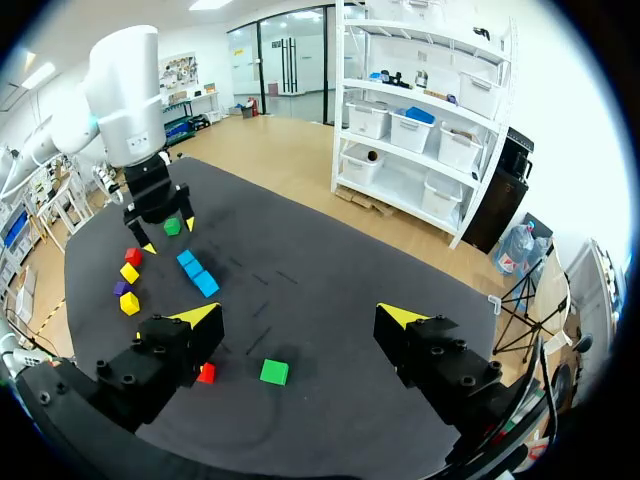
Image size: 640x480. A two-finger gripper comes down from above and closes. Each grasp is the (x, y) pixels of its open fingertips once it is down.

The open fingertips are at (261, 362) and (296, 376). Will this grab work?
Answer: Yes

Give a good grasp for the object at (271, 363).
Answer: [[258, 369], [295, 378]]

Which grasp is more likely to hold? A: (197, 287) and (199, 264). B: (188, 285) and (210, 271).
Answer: B

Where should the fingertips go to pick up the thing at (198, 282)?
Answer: [[188, 284], [208, 267]]

